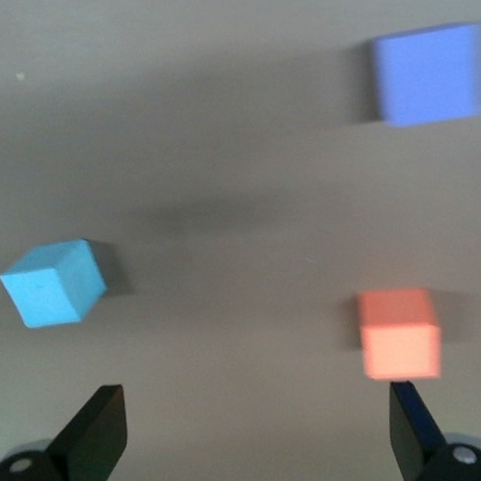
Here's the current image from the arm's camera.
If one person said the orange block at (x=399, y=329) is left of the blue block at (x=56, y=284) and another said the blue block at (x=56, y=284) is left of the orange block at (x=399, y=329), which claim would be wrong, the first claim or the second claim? the first claim
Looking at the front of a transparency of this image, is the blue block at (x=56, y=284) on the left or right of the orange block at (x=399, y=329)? left
